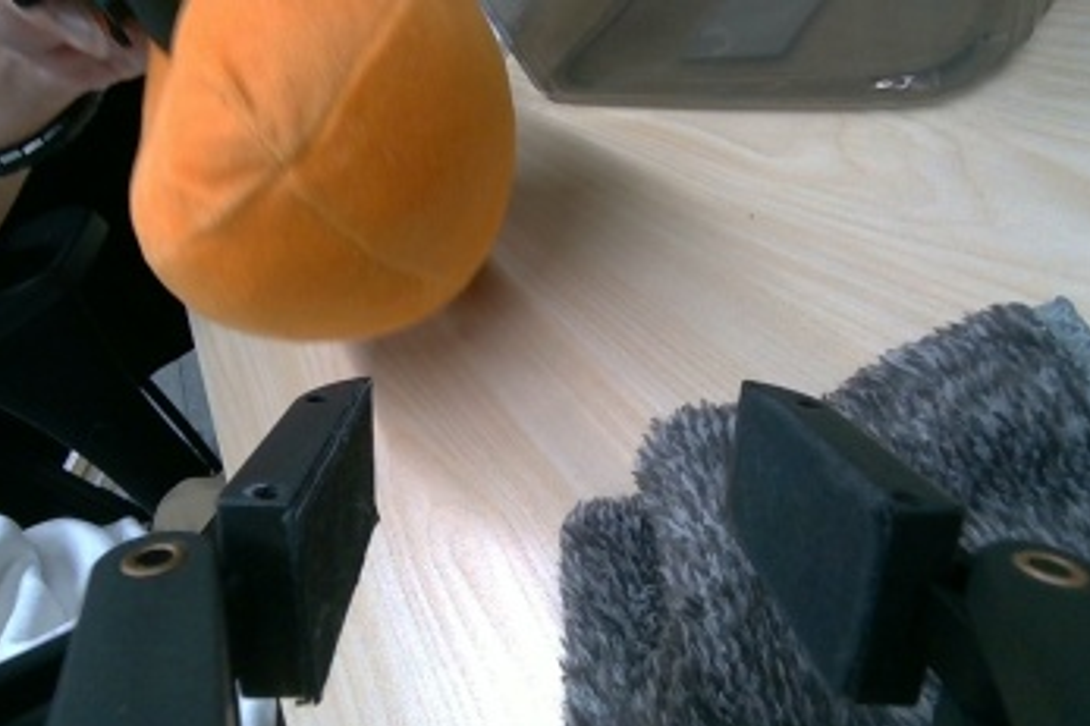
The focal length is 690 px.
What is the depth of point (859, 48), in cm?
23.7
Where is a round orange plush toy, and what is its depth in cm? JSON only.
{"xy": [321, 180], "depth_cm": 16.5}
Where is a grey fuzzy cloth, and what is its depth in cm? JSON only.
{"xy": [1003, 403], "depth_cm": 12.0}
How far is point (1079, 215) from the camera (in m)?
0.165
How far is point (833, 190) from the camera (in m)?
0.207
